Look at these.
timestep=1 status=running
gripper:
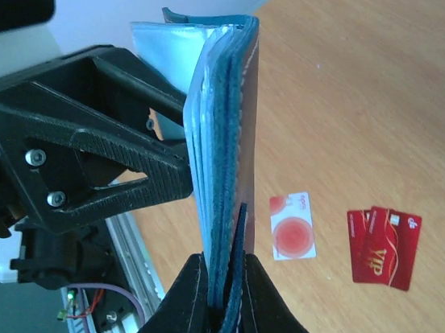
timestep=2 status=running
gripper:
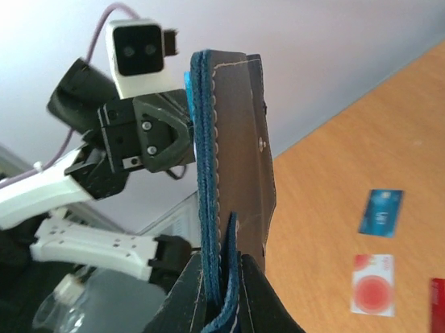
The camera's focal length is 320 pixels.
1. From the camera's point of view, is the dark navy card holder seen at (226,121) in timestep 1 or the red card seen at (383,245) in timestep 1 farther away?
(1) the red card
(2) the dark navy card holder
1
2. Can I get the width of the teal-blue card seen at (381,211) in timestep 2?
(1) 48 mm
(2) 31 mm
1
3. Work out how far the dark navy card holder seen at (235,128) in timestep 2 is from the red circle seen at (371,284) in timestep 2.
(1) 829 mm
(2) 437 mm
2
